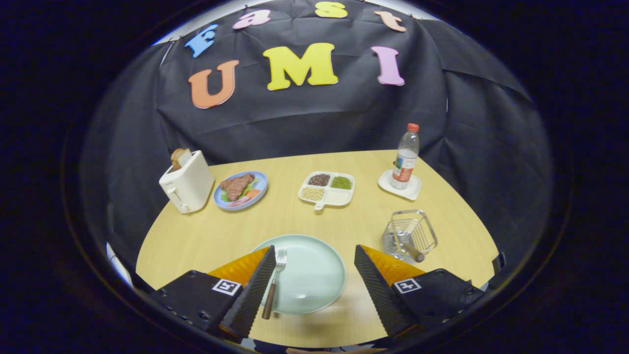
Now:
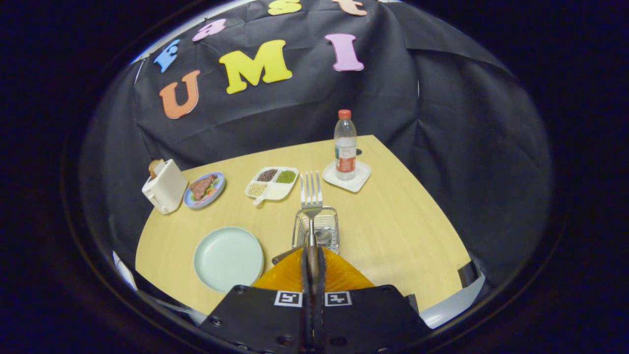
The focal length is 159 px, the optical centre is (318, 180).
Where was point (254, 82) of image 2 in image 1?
[299, 82]
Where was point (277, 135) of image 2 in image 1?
[315, 141]
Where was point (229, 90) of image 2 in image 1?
[270, 87]
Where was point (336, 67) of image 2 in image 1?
[380, 79]
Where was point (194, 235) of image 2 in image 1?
[231, 243]
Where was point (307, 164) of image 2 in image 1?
[358, 172]
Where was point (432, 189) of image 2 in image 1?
hidden
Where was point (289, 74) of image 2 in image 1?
[335, 80]
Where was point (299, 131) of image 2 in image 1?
[338, 139]
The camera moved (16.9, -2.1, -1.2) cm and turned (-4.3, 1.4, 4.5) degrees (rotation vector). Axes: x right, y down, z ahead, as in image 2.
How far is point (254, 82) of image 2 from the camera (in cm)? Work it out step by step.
Same point in image 1: (299, 82)
Lens distortion: too large to triangulate
Depth by eye: about 60.7 cm
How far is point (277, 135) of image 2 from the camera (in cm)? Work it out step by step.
Same point in image 1: (315, 141)
Lens distortion: too large to triangulate
Depth by eye: about 82.3 cm
